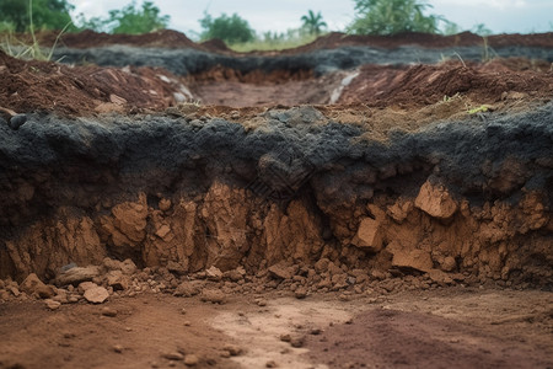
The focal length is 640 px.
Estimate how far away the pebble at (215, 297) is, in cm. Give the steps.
Opposite edges: (200, 295), (226, 297)
Physical span ≈ 18.0 cm
Span in the image = √((226 − 200)² + (297 − 295)²) = 26 px
Distance = focal length × physical span / span in the image = 640 × 18.0 / 26 = 443.1 cm
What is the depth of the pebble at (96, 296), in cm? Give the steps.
Opposite edges: (83, 296), (109, 293)
Physical span ≈ 18.2 cm
Span in the image = √((109 − 83)² + (296 − 293)²) = 26 px
Distance = focal length × physical span / span in the image = 640 × 18.2 / 26 = 448.0 cm
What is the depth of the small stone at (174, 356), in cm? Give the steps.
Opposite edges: (162, 356), (184, 356)
Physical span ≈ 11.6 cm
Span in the image = 184 − 162 = 22 px
Distance = focal length × physical span / span in the image = 640 × 11.6 / 22 = 337.5 cm
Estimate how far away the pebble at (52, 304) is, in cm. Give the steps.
Opposite edges: (43, 300), (60, 307)
Physical span ≈ 11.6 cm
Span in the image = √((60 − 43)² + (307 − 300)²) = 18 px
Distance = focal length × physical span / span in the image = 640 × 11.6 / 18 = 412.4 cm
